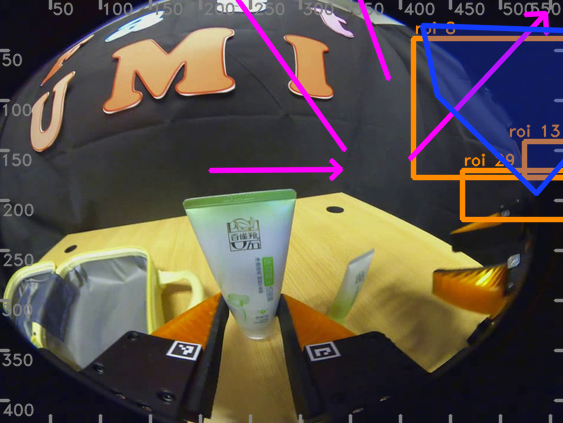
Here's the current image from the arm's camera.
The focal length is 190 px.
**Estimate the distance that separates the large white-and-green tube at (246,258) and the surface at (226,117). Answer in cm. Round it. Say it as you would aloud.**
Forty-nine centimetres.

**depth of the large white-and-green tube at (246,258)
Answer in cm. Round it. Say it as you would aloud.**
Nine centimetres.

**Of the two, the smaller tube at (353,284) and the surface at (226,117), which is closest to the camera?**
The smaller tube at (353,284).

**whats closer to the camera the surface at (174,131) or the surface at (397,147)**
The surface at (174,131).

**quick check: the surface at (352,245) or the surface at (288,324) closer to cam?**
The surface at (288,324).

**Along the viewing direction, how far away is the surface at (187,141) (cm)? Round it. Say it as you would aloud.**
Forty-three centimetres.

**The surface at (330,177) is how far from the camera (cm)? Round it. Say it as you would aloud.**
Sixty-three centimetres.

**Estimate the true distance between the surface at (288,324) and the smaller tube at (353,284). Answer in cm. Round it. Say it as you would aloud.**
Nine centimetres.

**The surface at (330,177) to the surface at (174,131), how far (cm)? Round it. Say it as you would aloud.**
Fifty-two centimetres.

